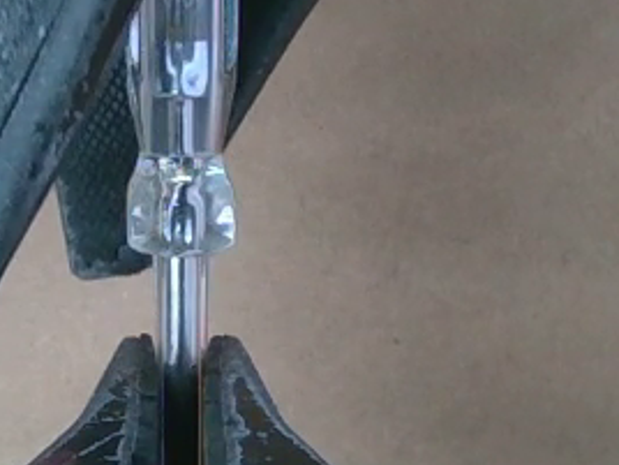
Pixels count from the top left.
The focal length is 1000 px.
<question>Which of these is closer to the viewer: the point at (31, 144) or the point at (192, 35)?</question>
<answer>point at (31, 144)</answer>
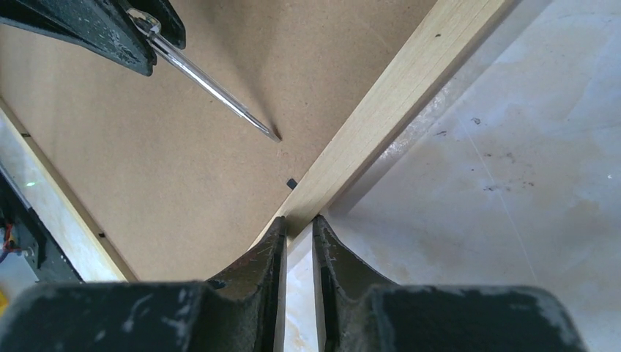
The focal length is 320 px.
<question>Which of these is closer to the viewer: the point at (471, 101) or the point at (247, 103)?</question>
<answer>point at (471, 101)</answer>
